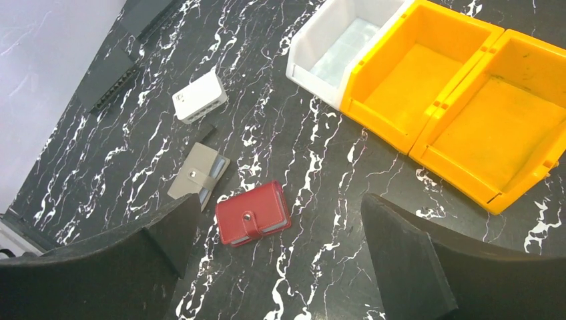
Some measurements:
**In gripper-forward terms, how far away is the grey-taupe card holder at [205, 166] from the tips? (in inches) Just the number.**
8.9

**fingers to the red wallet how far
(in inches) Just the number.**
11.2

**Sideways adjustment for the grey-taupe card holder? (in inches) Just the number. Positive means left.**
5.0

